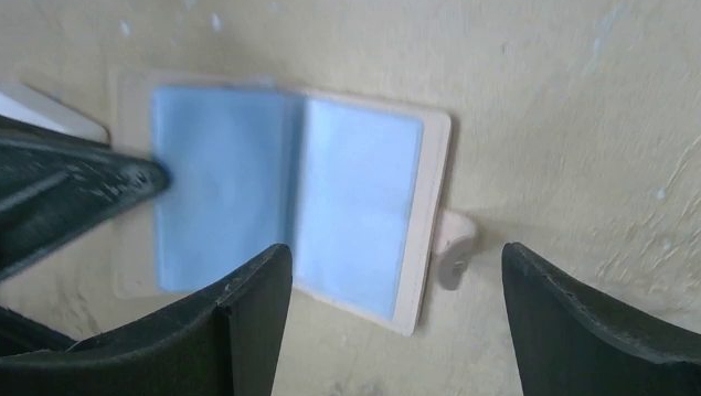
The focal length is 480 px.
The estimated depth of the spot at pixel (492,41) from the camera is 0.19 m.
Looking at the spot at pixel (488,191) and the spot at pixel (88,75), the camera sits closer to the spot at pixel (488,191).
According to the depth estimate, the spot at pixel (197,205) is 0.22 m from the camera.
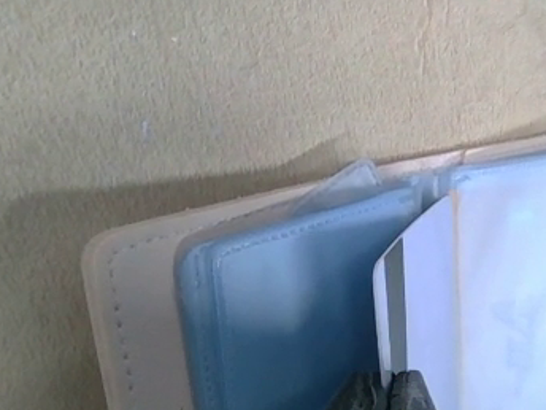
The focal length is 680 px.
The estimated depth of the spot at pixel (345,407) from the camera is 0.11 m.
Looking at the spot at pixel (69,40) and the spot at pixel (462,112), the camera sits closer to the spot at pixel (69,40).
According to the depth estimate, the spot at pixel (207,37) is 0.13 m from the camera.
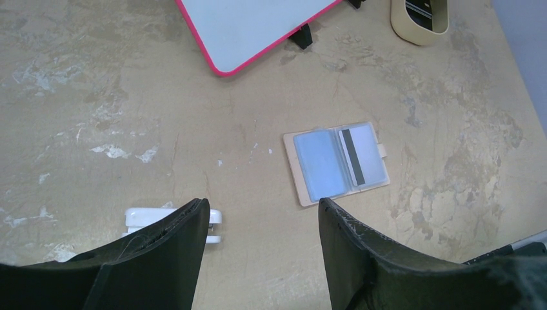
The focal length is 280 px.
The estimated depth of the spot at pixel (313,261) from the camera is 0.37 m.
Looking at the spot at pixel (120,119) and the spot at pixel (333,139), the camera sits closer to the spot at pixel (120,119).
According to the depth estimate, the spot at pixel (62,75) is 0.33 m from the camera.
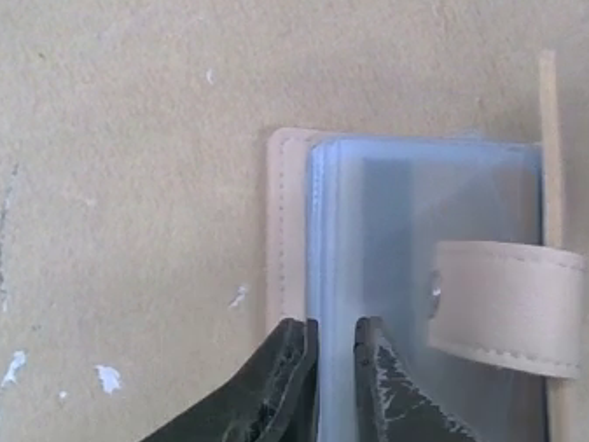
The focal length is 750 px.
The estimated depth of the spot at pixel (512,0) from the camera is 0.22 m.
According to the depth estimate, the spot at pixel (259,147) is 0.20 m from the camera.
